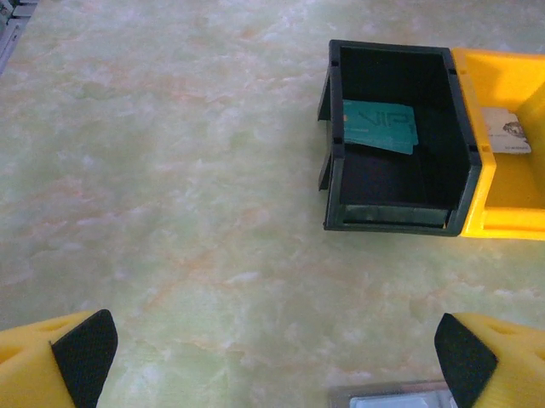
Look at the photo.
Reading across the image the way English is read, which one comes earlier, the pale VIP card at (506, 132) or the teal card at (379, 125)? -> the teal card
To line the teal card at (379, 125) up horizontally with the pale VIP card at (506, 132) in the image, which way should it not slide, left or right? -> left
